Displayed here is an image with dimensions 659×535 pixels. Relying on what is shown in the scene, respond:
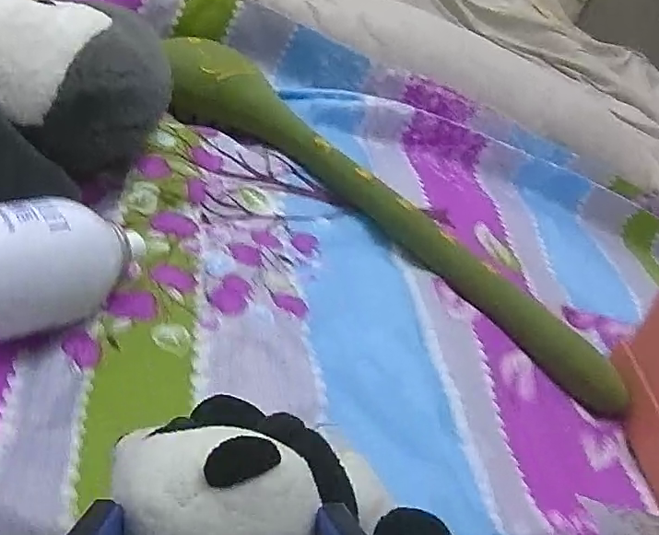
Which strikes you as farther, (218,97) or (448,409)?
(218,97)

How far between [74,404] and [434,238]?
10.56 inches

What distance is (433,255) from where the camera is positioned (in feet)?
1.485

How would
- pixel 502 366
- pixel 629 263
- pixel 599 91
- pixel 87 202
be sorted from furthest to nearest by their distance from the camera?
pixel 599 91
pixel 629 263
pixel 502 366
pixel 87 202

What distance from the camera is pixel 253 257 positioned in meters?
0.398

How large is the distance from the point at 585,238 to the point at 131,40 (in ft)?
1.471

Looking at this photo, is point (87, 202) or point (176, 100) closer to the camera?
point (87, 202)

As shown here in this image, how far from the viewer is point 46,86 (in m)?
0.319

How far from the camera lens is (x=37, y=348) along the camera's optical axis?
288 mm

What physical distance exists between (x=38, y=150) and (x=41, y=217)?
0.239 ft

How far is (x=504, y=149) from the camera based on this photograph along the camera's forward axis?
0.627 metres

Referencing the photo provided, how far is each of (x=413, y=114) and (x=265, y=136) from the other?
0.514ft

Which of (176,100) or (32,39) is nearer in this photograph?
(32,39)

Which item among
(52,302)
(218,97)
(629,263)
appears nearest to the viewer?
(52,302)

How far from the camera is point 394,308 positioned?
0.404 m

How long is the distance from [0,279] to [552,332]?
0.321m

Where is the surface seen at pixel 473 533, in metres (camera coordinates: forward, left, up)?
(0.270, -0.063, -0.109)

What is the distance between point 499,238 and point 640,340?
159 mm

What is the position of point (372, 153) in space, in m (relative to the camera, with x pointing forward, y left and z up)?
(0.572, -0.037, 0.095)

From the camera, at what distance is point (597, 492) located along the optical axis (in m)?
0.341

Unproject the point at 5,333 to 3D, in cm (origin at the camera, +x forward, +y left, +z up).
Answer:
(26.5, 13.5, -2.6)

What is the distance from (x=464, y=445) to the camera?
32.5cm

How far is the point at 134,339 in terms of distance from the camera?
1.024 feet
